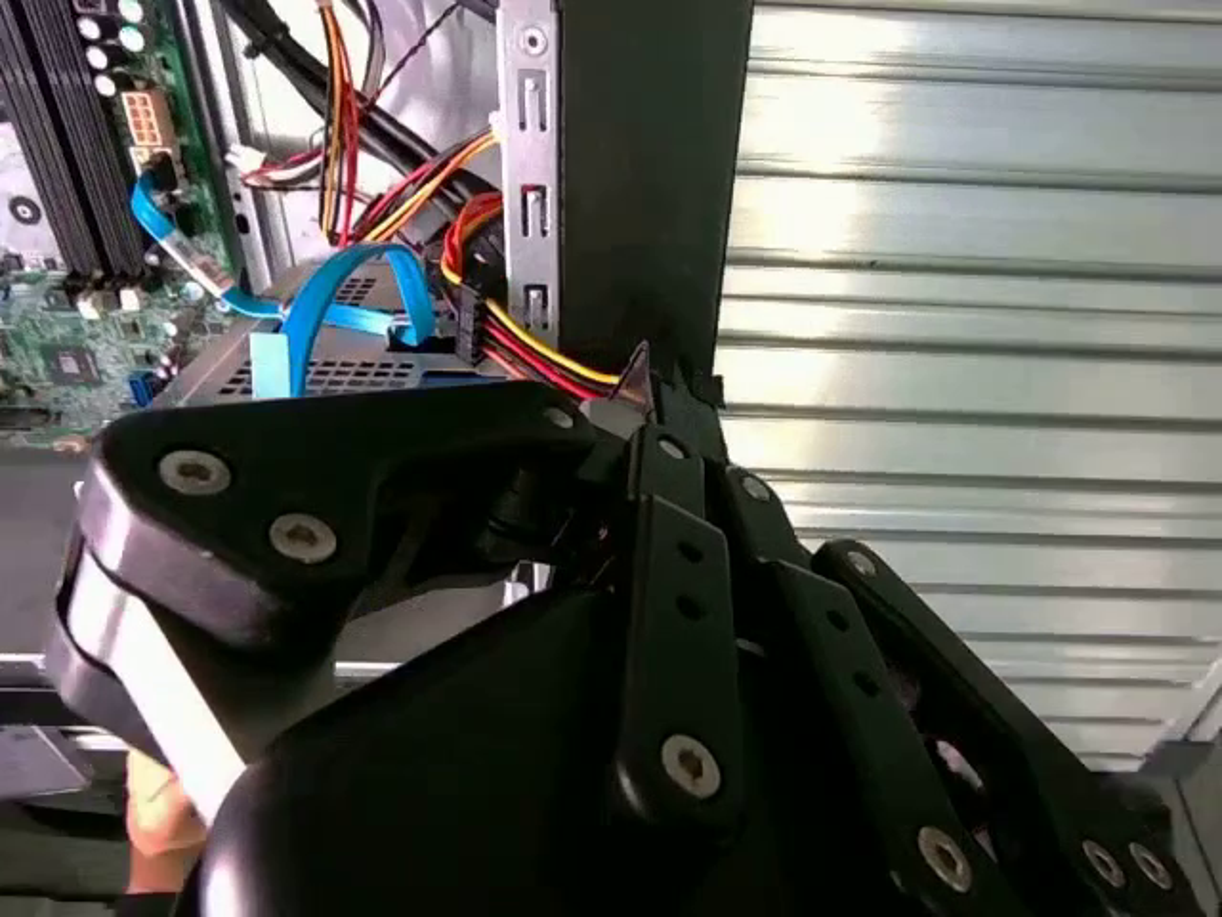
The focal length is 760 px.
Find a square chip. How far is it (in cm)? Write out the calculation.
Location: (69, 363)
Endpoints: (46, 365), (96, 365)
Apparent size = 96 - 46 = 50 px
True size ≈ 2.4 cm
Depth = focal length · true size / apparent size = 760 · 2.4 / 50 = 36.5 cm
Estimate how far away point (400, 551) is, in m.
0.100
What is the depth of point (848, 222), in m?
0.332
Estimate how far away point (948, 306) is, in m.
0.353
